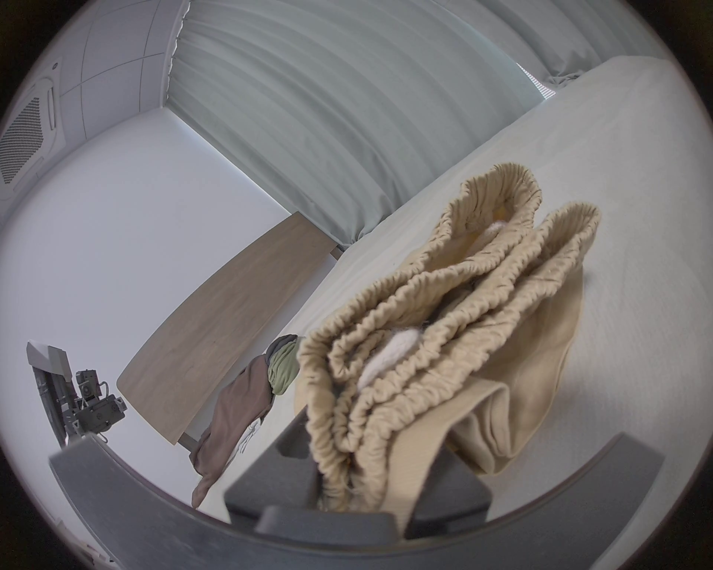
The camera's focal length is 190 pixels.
What depth does the camera see pixel (x=302, y=163) at?
Answer:
It's 105.9 centimeters away.
Give me the range from the camera to pixel (x=218, y=213).
Answer:
The camera is 103.8 centimeters from pixel (x=218, y=213).
Are the camera and pixel (x=262, y=343) separated by more than 60 centimeters? True or false?
Answer:
true
Need the farther of pixel (x=413, y=244) and pixel (x=325, y=147) from the camera.
Answer:
Pixel (x=325, y=147) is the farther one.
